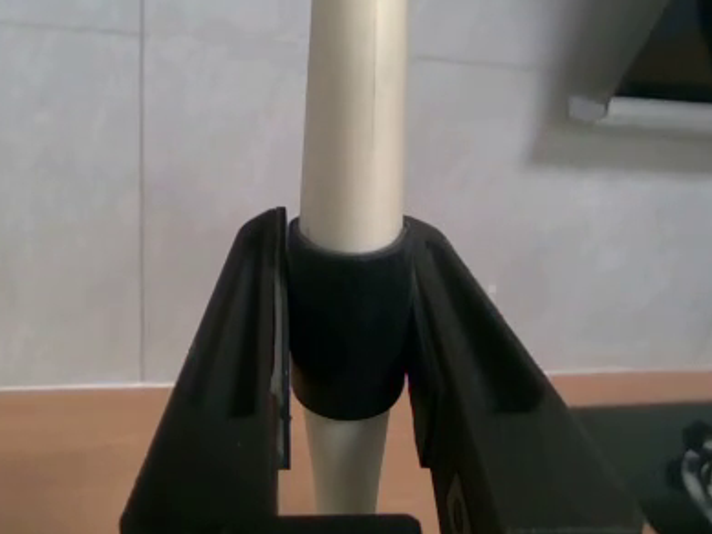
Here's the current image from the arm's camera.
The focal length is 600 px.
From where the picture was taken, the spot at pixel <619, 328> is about 840 mm away.
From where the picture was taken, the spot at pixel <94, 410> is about 606 mm away.
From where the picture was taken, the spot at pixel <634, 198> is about 716 mm away.
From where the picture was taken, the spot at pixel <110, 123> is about 506 mm away.
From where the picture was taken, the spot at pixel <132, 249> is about 577 mm away.
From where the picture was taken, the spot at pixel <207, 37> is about 489 mm away.
